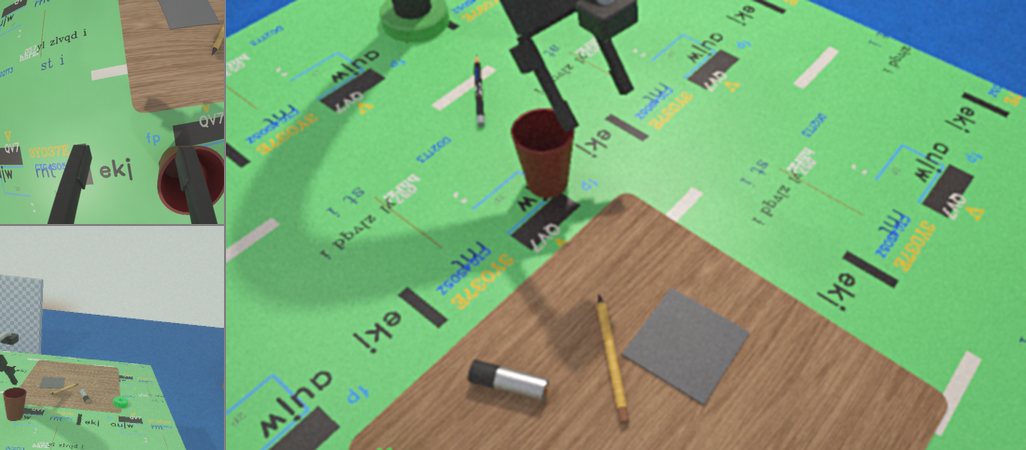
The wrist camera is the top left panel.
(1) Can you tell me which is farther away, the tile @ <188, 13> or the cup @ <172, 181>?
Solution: tile
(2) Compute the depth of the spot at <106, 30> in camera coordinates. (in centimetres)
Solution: 23.5
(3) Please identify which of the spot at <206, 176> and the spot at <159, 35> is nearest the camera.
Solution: spot at <206, 176>
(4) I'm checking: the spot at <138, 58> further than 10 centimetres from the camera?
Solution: yes
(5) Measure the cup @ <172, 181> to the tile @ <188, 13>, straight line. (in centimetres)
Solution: 25.0
